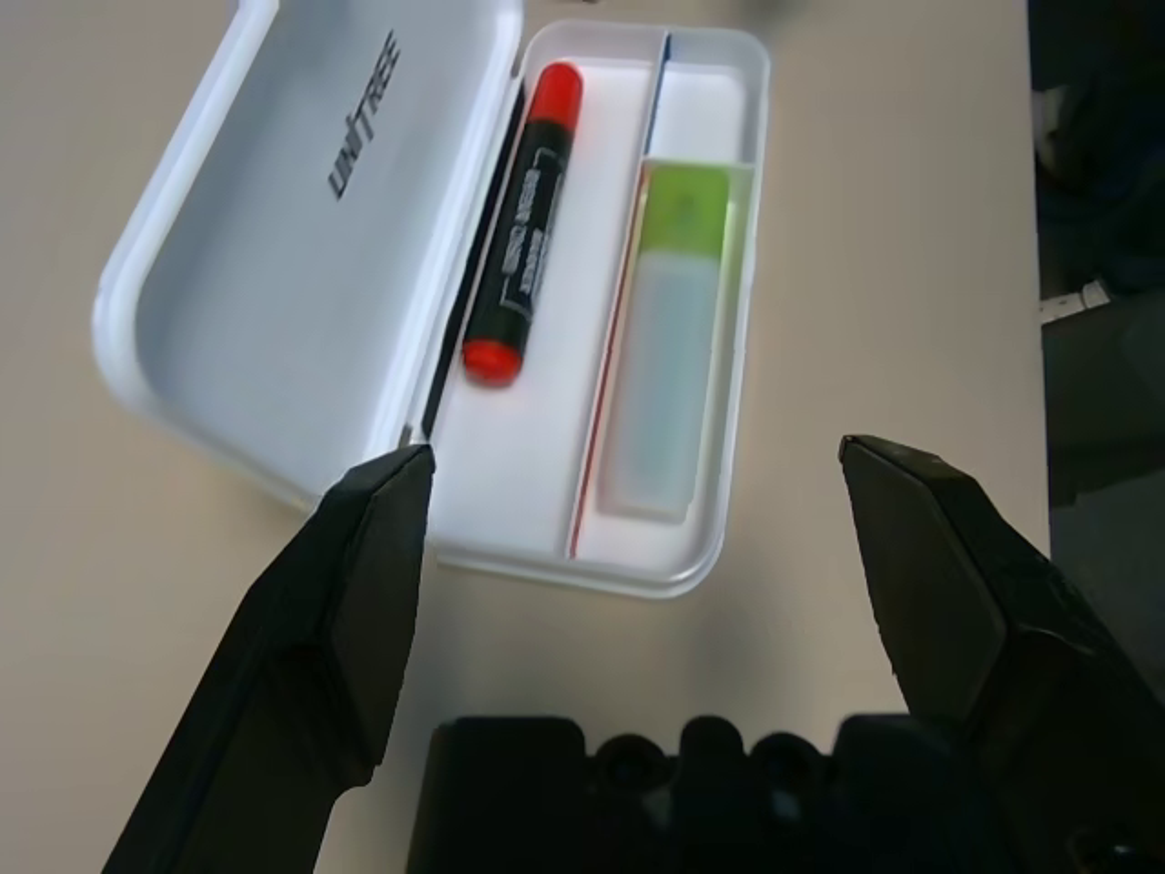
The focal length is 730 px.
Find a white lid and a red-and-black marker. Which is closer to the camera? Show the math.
White lid: at (268, 310), depth: about 15.4 cm
Red-and-black marker: at (492, 350), depth: about 20.2 cm
Depths: 15.4 < 20.2
Answer: white lid
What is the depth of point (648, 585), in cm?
18.4
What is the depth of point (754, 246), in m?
0.226
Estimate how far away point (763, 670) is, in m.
0.176
